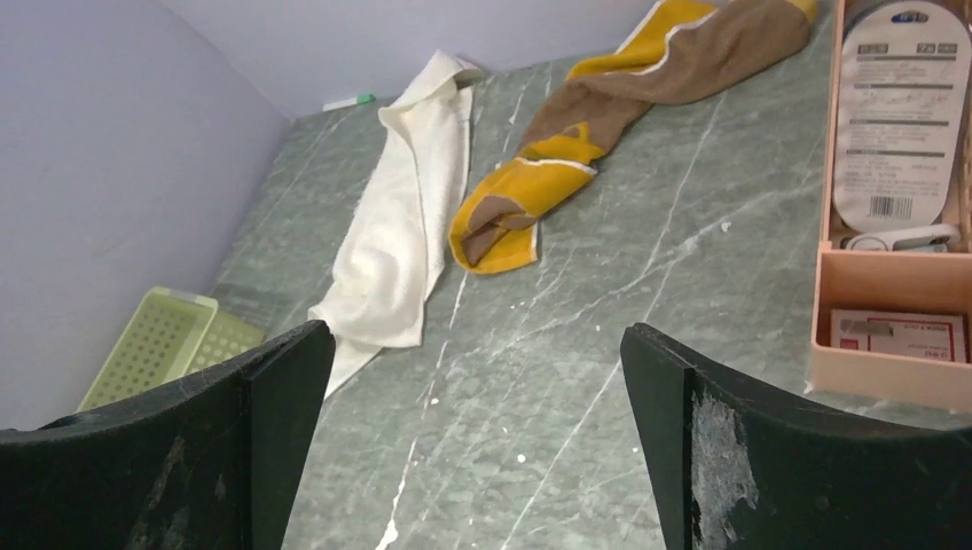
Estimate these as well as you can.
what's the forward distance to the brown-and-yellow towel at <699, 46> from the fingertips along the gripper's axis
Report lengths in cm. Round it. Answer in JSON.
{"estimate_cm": 39}
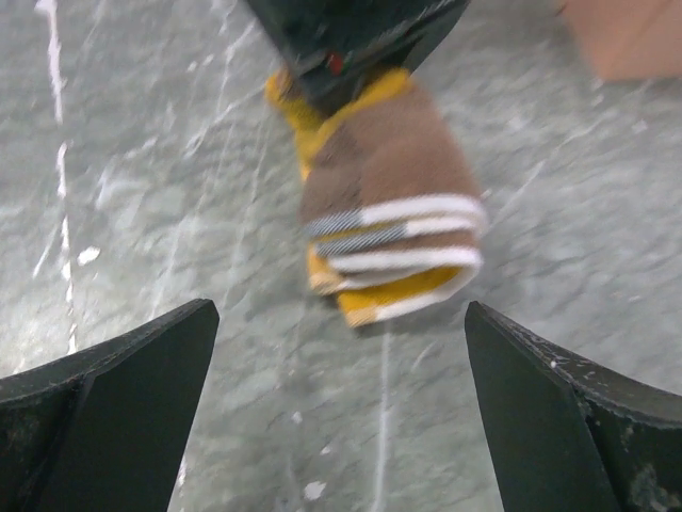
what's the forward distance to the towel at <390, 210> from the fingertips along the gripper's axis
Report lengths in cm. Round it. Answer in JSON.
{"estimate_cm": 4}
